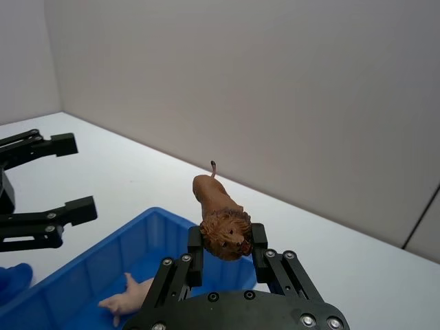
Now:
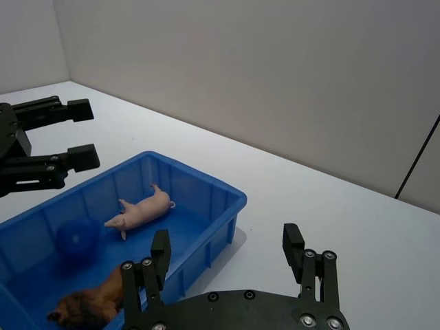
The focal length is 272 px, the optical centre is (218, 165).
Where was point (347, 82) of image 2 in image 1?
[355, 134]
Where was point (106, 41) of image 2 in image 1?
[102, 76]
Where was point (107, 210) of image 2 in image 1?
[110, 277]
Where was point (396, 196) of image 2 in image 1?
[403, 247]
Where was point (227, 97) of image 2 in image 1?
[229, 139]
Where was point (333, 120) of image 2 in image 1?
[339, 169]
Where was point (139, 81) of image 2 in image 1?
[136, 117]
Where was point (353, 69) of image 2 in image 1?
[360, 122]
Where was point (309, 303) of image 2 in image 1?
on the gripper
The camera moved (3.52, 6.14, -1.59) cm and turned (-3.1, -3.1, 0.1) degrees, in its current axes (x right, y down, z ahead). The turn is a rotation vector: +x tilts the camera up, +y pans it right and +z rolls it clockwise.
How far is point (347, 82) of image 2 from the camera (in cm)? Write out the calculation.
In image 1: (355, 134)
Lens distortion: small
Without the rotation = (355, 134) rotated by (3.1, 3.1, -0.1) degrees = (375, 118)
Parallax in y = 118 - 82 = 36 px
Pixels from centre = 118 - 165 = -47 px
Depth = (focal length * move down - pixels from centre * move ahead) / parallax = (272 * 6.14 - (-47) * (-1.59)) / 36 = (1670.08 - 74.73) / 36 = 1595.35 / 36 = 44.3 cm
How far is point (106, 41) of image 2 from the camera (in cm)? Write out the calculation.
In image 1: (102, 76)
Lens distortion: small
Without the rotation = (102, 76) rotated by (3.1, 3.1, -0.1) degrees = (117, 62)
Parallax in y = 62 - 41 = 21 px
Pixels from centre = 62 - 165 = -103 px
Depth = (focal length * move down - pixels from centre * move ahead) / parallax = (272 * 6.14 - (-103) * (-1.59)) / 21 = (1670.08 - 163.77) / 21 = 1506.31 / 21 = 71.7 cm
